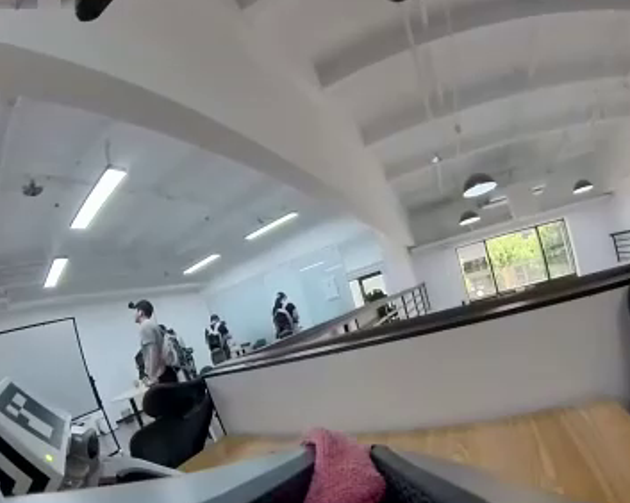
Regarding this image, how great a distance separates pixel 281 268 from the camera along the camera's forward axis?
19.767 ft

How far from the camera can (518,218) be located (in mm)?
5383

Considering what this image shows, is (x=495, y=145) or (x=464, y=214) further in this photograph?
(x=464, y=214)

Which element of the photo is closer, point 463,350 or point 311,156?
point 463,350

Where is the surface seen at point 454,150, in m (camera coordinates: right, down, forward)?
(2.768, -2.198, 5.137)

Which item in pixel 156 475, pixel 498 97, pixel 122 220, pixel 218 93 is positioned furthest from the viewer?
pixel 122 220

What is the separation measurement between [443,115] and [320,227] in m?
3.21

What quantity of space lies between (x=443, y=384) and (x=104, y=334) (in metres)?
6.50

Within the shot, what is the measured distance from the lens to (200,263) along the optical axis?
6.36 meters

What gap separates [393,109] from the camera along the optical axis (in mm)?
4126

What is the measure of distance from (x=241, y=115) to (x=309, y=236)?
4.39 metres

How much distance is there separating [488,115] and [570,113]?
6.593ft

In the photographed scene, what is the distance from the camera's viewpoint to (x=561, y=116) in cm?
406.0

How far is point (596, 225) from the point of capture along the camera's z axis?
14.590ft

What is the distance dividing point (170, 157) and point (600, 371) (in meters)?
4.56

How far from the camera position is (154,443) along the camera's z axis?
75.1cm

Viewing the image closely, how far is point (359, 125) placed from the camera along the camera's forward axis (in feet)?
14.43

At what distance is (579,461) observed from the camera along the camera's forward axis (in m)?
0.22

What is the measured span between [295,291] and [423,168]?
3.75m

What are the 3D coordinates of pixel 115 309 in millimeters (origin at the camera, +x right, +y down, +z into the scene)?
(-4395, 1035, 5212)

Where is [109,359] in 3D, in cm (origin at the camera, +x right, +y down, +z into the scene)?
(-431.8, 195.4, 464.4)

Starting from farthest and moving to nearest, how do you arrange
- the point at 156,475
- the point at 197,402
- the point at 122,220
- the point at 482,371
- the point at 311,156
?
1. the point at 122,220
2. the point at 311,156
3. the point at 197,402
4. the point at 482,371
5. the point at 156,475

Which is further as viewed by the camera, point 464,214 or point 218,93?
point 464,214
